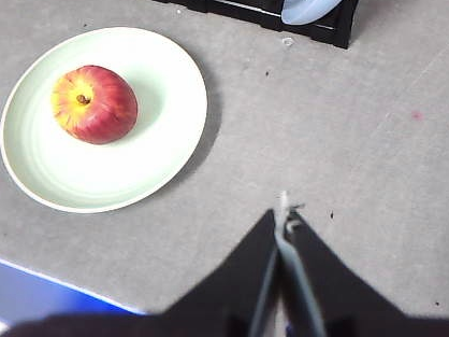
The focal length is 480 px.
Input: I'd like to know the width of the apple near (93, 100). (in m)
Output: 0.07 m
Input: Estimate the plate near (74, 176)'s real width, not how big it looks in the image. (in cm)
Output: 20 cm
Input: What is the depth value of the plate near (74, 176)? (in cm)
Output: 46 cm
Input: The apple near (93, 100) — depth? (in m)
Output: 0.42 m
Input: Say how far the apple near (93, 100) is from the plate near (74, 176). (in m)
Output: 0.09 m
